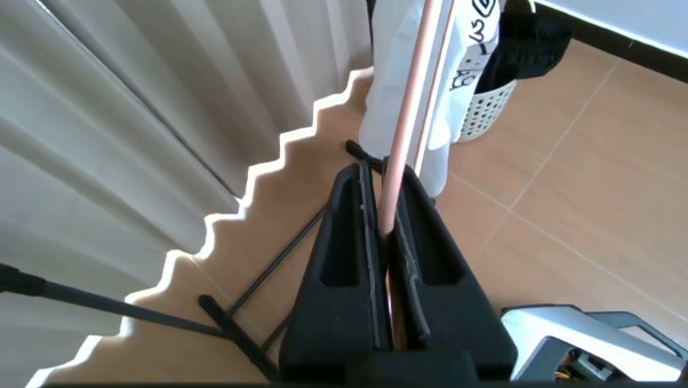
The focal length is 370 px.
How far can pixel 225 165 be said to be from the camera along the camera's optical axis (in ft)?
4.024

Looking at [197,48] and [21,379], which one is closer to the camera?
[197,48]

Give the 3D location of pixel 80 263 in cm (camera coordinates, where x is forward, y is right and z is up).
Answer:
(100.6, -71.3, -18.9)

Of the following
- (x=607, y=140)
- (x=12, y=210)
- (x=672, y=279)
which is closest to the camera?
(x=12, y=210)

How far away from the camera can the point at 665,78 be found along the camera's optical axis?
1.369 meters

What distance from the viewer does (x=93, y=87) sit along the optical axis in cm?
76.9

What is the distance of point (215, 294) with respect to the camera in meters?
1.274

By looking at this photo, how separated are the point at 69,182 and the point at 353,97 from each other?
3.389 feet

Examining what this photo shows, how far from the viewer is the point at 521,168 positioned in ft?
4.277

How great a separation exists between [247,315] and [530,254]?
3.064 feet

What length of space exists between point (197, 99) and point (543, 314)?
105.0 centimetres

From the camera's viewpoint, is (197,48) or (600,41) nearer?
(197,48)

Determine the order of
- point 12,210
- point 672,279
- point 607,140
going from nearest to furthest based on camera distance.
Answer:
point 12,210 < point 672,279 < point 607,140

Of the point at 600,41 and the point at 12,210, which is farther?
the point at 600,41

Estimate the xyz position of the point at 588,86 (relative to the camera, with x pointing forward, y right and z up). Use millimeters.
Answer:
(1409, 936, 414)

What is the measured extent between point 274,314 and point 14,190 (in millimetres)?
754

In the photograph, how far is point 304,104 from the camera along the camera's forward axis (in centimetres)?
134.4

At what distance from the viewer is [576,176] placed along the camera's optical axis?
1.262 m

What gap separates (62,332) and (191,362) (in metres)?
0.383

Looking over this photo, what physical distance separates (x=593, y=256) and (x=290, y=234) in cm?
98.0

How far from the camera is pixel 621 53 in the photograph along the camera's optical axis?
1428mm

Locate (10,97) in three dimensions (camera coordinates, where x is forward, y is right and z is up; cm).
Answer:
(68.5, -61.6, 17.8)

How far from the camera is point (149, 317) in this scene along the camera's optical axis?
0.756 m
